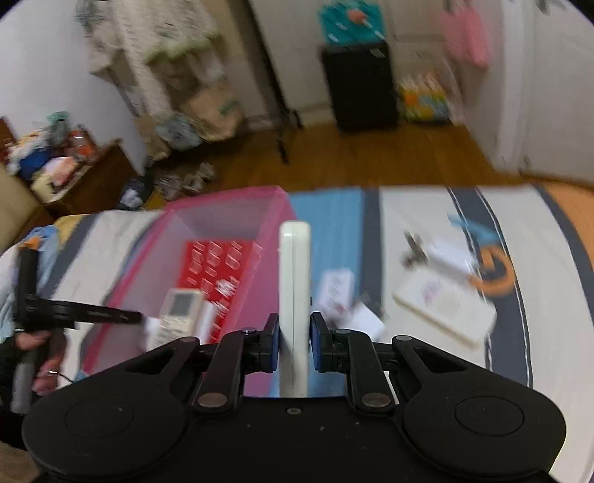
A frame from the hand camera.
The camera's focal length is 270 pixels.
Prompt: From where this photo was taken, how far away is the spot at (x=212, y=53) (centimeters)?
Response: It's about 122.6 centimeters away.

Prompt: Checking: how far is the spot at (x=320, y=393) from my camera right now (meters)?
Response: I'd estimate 0.272 meters.

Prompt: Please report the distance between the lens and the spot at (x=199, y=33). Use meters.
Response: 1.021 meters from the camera.

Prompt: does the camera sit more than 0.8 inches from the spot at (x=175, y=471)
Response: Yes

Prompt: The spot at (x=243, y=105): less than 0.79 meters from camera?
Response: No

